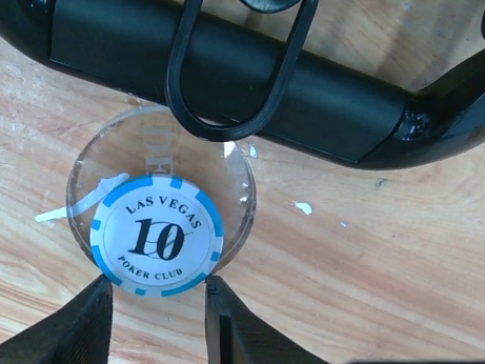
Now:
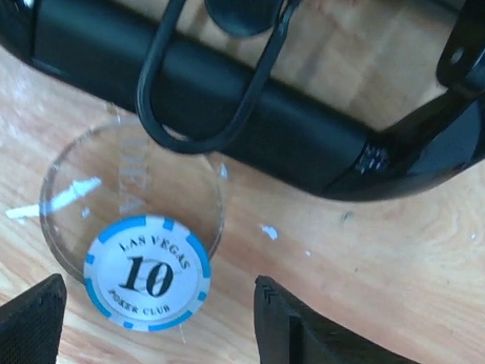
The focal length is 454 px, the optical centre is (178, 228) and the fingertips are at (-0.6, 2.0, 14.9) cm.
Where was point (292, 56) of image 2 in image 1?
[316, 23]
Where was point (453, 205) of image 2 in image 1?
out of view
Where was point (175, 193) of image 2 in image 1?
[204, 178]
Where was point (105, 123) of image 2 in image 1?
[127, 115]
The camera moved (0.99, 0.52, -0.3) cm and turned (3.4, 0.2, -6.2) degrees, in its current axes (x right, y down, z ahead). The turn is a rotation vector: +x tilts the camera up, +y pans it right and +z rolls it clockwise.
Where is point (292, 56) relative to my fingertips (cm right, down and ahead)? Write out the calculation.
Same point in image 1: (316, 23)
Lens distortion: small
Without the rotation = (316, 23) rotated by (-3.4, -0.2, 6.2) degrees = (330, 70)
Parallax in x = 330 − 292 = 38 px
Pixels from centre = 330 − 178 = 152 px
Depth = (focal length × move right − pixels from centre × move ahead) ÷ parallax = (454 × 0.99 − 152 × (-0.3)) ÷ 38 = (449.46 − (-45.6)) ÷ 38 = 495.06 ÷ 38 = 13.0 cm
Right of the camera = (x − centre x) × depth ÷ focal length = (292 − 178) × 13.0 ÷ 454 = 3.3 cm
Down from the camera = (y − centre y) × depth ÷ focal length = (56 − 228) × 13.0 ÷ 454 = -4.9 cm
From the fingertips = (right, down, depth) − fingertips = (3.3, -4.9, 13.0) − (-0.6, 2.0, 14.9) = (3.9, -6.9, -1.9) cm
Between the fingers? no
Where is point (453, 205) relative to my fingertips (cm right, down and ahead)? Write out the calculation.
Same point in image 1: out of view, so can't triangulate
Depth ≈ 14.9 cm
Right of the camera = (x − centre x) × depth ÷ focal length = (453 − 178) × 14.9 ÷ 454 = 9.0 cm
Down from the camera = (y − centre y) × depth ÷ focal length = (205 − 228) × 14.9 ÷ 454 = -0.8 cm
From the fingertips = (right, down, depth) − fingertips = (9.0, -0.8, 14.9) − (-0.6, 2.0, 14.9) = (9.6, -2.8, 0.0) cm
Between the fingers? no
